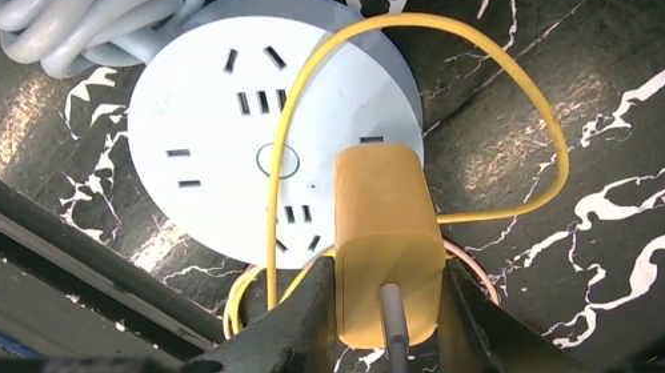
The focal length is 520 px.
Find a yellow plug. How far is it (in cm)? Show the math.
Location: (388, 240)
Opposite edges: (336, 245), (443, 245)
Apparent span = 443 - 336 = 107 px
True span ≈ 2.6 cm
Distance = focal length * true span / apparent span = 520 * 2.6 / 107 = 12.6 cm
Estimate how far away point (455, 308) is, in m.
0.105
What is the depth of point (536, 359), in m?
0.073
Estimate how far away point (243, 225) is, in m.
0.195
